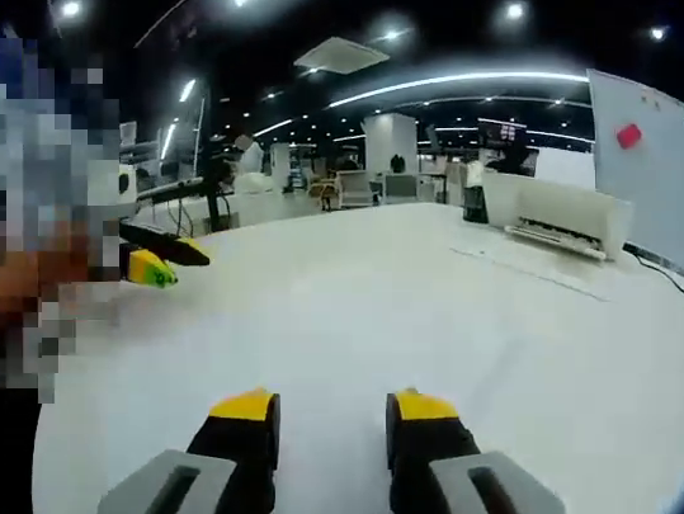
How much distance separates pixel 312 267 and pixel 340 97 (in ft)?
17.302

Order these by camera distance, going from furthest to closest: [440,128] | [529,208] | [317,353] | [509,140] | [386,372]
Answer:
1. [440,128]
2. [509,140]
3. [529,208]
4. [317,353]
5. [386,372]

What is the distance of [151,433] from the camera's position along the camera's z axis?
0.334 feet

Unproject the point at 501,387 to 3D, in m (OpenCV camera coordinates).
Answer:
(0.109, 0.086, 0.141)

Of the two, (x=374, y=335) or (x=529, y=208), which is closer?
(x=374, y=335)

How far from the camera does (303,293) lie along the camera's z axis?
292mm

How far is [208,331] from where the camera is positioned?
0.214 metres

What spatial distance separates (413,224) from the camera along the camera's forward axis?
656 millimetres

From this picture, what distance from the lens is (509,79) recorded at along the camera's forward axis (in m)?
3.026

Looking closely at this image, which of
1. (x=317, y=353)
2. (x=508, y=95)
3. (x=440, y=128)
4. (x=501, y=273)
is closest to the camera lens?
(x=317, y=353)

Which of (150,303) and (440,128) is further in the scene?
(440,128)

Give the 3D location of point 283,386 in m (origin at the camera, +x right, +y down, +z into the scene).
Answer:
(-0.038, 0.084, 0.157)

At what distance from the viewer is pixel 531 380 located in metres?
0.141

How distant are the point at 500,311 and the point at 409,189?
3004mm

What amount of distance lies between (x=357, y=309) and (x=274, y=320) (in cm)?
8.0

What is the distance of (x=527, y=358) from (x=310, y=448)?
174 mm

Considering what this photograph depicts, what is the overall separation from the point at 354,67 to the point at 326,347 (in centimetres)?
397.8

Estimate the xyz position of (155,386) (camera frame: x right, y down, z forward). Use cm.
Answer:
(-13.5, 9.1, 14.1)

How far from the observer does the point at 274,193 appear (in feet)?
6.870

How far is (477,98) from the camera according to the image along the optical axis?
415.6 cm

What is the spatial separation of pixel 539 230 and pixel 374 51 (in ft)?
10.379

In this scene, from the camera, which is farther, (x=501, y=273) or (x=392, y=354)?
(x=501, y=273)

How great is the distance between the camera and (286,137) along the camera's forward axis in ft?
16.661
